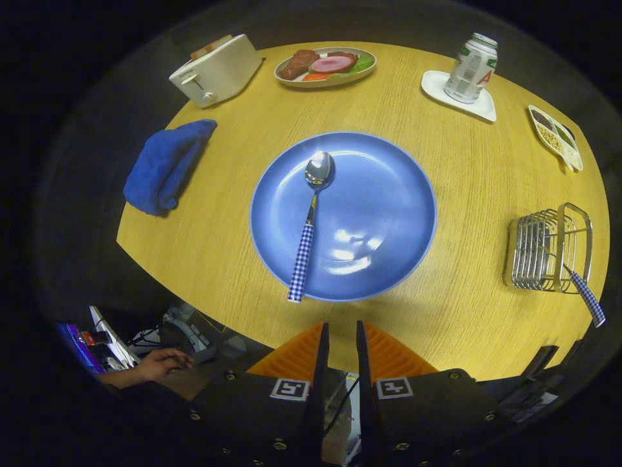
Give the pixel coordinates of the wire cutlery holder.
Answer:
[548,250]

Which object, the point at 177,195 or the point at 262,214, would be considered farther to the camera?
the point at 177,195

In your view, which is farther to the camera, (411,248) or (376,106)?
(376,106)

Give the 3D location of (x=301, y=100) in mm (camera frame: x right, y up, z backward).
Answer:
(-29, 276, -316)

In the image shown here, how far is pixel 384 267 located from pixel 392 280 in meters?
0.02

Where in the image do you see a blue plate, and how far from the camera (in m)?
(380,215), 0.230 m

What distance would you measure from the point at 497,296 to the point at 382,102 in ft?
1.22

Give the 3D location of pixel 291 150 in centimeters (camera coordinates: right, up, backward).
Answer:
(-2.9, 12.0, -25.3)

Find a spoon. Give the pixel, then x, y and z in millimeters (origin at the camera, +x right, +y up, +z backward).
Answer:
(311,224), at (0, 12, -239)

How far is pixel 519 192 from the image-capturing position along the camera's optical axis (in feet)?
0.61

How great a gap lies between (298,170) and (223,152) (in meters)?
0.18

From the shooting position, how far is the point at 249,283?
27.0 cm

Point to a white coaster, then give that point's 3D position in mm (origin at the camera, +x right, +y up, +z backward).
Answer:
(483, 108), at (281, 261, -209)

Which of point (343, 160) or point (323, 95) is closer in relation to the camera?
point (343, 160)

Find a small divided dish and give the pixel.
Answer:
[556,137]

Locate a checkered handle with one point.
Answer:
(588, 298)

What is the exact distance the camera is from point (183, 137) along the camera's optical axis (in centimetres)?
28.7

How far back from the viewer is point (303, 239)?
0.754 feet

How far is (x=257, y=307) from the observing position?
25.9cm

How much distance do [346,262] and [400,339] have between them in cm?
12.4

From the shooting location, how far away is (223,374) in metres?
0.07

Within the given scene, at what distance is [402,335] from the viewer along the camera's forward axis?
0.20m

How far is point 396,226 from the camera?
0.22m
